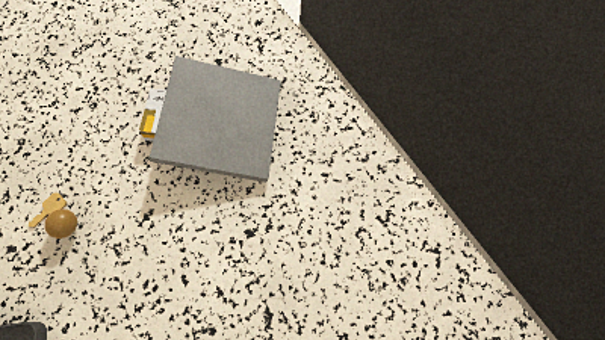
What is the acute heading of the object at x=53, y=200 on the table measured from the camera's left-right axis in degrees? 50 degrees
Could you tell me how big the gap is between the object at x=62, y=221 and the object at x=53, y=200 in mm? 8 millimetres
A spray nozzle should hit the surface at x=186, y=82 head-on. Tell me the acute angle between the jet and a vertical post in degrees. 15 degrees
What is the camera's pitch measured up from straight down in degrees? 20 degrees
